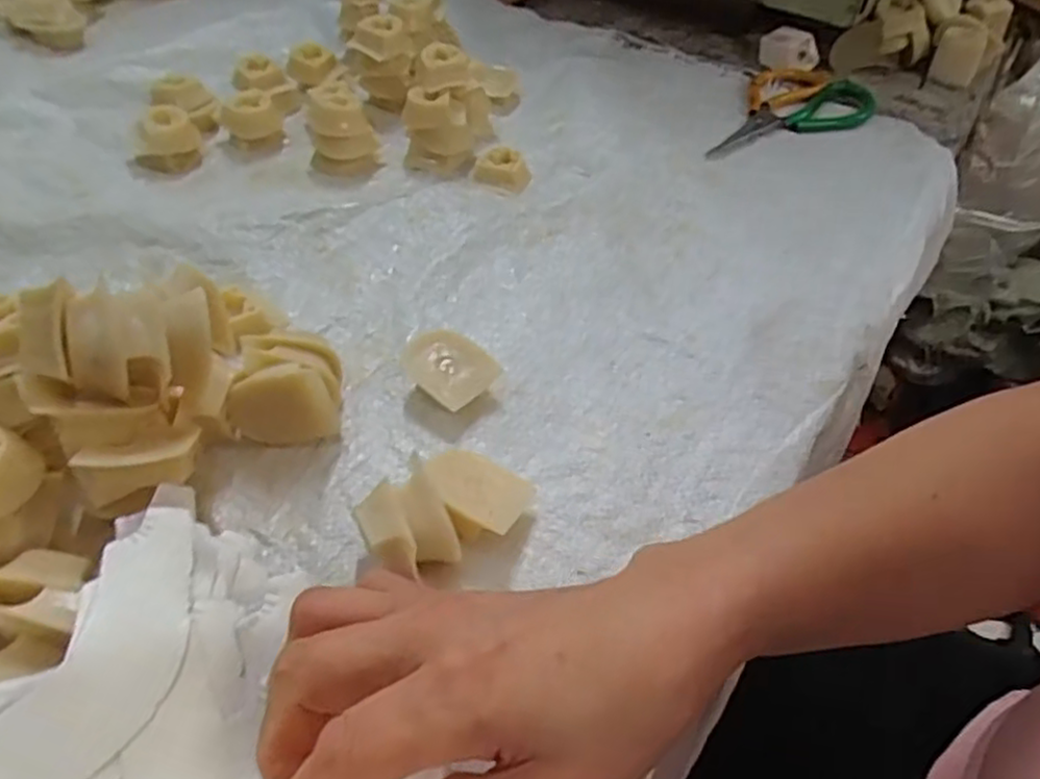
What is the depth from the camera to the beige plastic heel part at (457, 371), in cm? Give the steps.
Opposite edges: (412, 339), (481, 394)
Physical size across the view ≈ 4.6 cm
Apparent size = sqrt((481 - 412)^2 + (394 - 339)^2) = 88 px
Focal length ≈ 730 px
Distance = focal length * physical size / apparent size = 730 * 4.6 / 88 = 38.2 cm
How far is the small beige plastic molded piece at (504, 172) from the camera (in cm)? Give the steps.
Opposite edges: (475, 161), (531, 178)
Physical size across the view ≈ 4.1 cm
Apparent size = sqrt((531 - 475)^2 + (178 - 161)^2) = 59 px
Distance = focal length * physical size / apparent size = 730 * 4.1 / 59 = 50.7 cm
